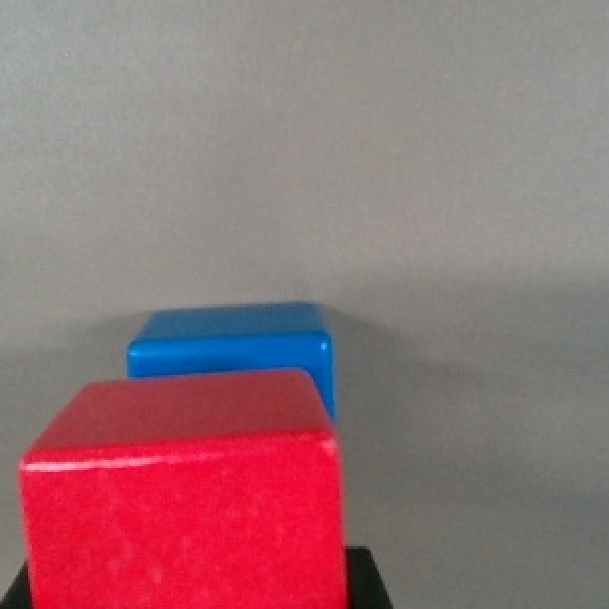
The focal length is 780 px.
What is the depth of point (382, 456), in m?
0.241
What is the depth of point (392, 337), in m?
0.235
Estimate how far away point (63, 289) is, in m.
0.235
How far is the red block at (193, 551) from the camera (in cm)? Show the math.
Real size: about 4.8 cm
Edge pixels: (31, 565), (341, 540)
Size in the image = sqrt((341 - 31)^2 + (565 - 540)^2) = 311 px
Distance = focal length * real size / size in the image = 780 * 4.8 / 311 = 12.0 cm
